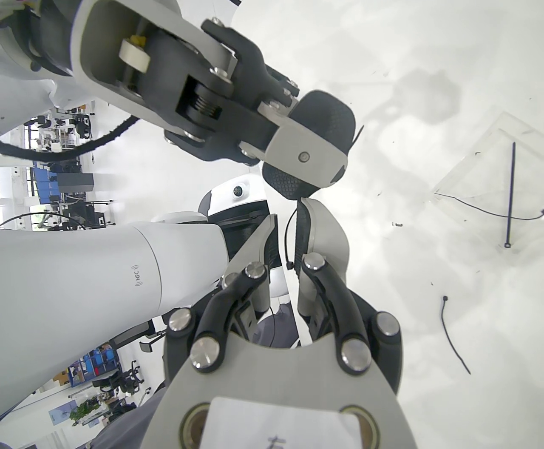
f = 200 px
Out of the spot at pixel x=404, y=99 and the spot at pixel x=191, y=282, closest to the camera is the spot at pixel x=404, y=99.
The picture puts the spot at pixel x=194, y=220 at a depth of 53.9 cm.
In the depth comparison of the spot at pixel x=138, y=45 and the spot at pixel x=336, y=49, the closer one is the spot at pixel x=138, y=45.
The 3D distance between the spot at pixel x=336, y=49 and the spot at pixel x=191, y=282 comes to 51.1 cm.
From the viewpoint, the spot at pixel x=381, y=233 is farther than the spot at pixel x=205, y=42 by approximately 19.8 cm.
